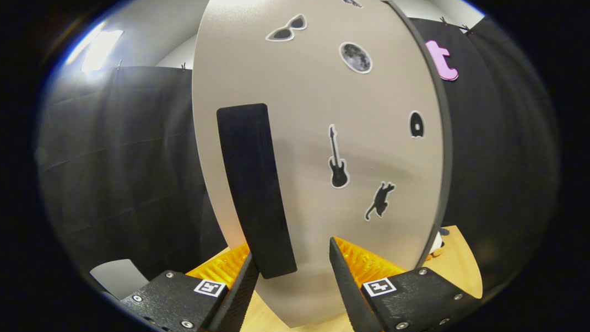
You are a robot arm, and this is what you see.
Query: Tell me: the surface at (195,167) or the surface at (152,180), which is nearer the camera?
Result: The surface at (152,180).
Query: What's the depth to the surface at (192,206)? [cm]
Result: 90 cm.
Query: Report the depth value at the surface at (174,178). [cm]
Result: 85 cm.
